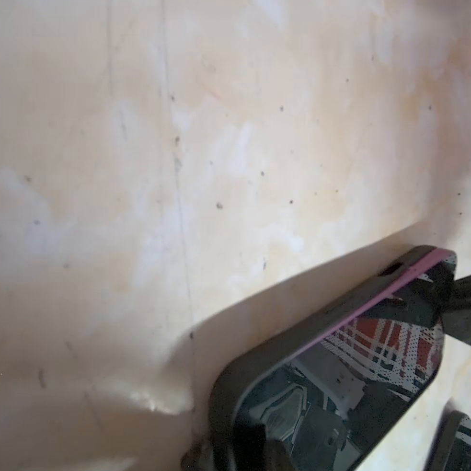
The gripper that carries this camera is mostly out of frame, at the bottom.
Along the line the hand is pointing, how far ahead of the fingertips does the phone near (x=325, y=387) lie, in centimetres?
Roughly 2.2 centimetres.
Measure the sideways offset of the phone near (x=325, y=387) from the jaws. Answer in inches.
Right 1.2 inches.
